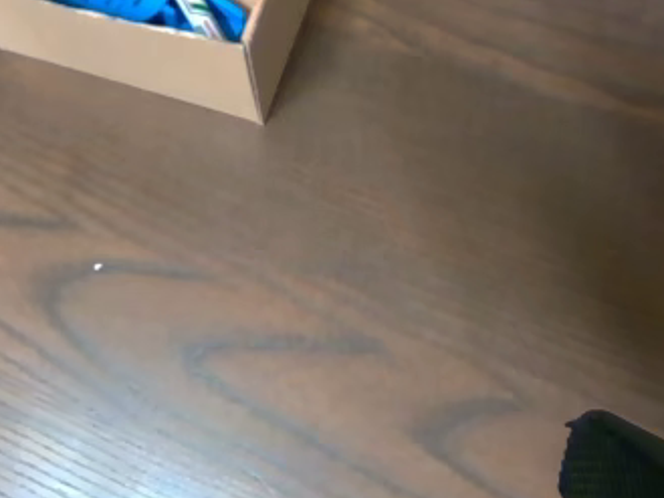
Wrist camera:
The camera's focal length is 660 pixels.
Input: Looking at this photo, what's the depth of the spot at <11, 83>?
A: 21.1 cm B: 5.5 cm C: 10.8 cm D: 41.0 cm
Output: D
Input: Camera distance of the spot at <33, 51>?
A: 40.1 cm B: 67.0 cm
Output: A
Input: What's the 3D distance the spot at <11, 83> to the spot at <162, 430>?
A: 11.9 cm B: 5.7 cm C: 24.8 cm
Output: C
